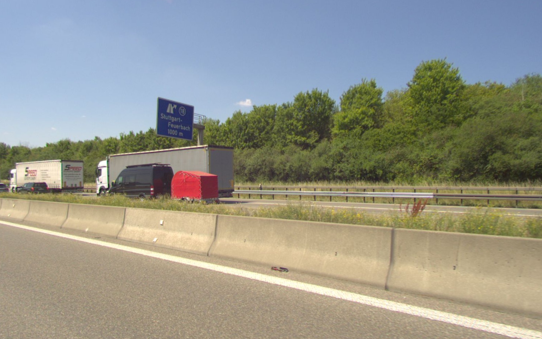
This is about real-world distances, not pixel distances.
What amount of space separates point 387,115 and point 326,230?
1573 inches

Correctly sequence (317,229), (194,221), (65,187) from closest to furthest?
(317,229) < (194,221) < (65,187)

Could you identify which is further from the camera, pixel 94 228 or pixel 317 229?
pixel 94 228

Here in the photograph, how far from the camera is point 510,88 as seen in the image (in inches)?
1599

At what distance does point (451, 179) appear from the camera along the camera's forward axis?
3218 cm

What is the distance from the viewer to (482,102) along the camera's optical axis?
121 feet

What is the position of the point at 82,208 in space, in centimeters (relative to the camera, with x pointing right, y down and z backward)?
(-576, 116, -1072)

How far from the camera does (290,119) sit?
48623 mm

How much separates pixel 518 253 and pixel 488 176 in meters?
30.3

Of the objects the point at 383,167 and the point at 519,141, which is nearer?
the point at 519,141

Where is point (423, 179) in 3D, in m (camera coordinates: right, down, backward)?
(13.54, 0.87, -33.61)

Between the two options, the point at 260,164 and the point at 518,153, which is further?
the point at 260,164

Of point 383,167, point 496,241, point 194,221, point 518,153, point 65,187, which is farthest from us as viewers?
point 65,187

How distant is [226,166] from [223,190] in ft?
16.5

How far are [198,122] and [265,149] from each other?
11219 mm

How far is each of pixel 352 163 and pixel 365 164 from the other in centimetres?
190

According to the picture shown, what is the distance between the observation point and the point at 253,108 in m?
56.0

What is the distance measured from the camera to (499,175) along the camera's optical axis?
30.6 m

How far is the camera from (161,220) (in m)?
8.28

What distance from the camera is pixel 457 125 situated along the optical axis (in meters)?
37.6

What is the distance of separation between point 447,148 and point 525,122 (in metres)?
5.72

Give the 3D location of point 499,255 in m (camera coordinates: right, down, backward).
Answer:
(2.62, 0.97, -4.38)

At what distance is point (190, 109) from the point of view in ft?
120
